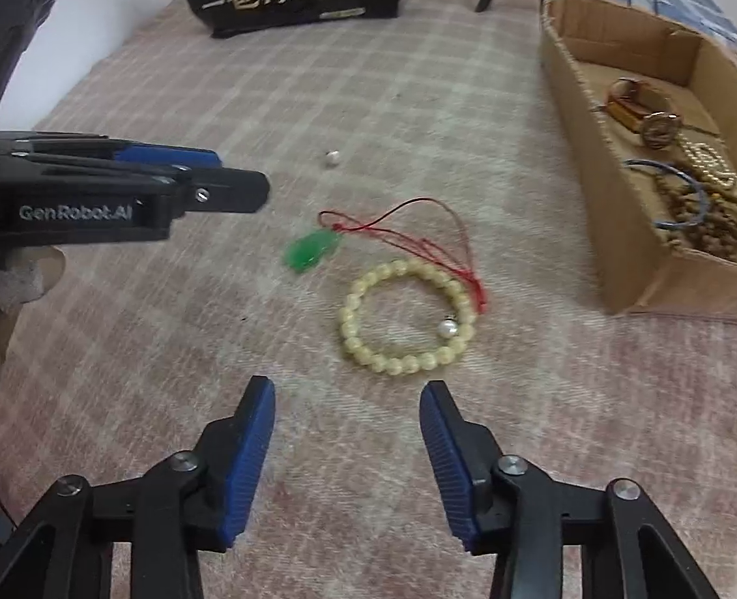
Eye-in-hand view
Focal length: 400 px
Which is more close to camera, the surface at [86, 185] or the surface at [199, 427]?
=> the surface at [86, 185]
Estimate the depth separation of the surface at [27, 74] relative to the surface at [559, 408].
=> ~0.171 metres
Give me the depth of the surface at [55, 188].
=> ~0.075 metres
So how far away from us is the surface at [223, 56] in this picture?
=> ~0.345 metres
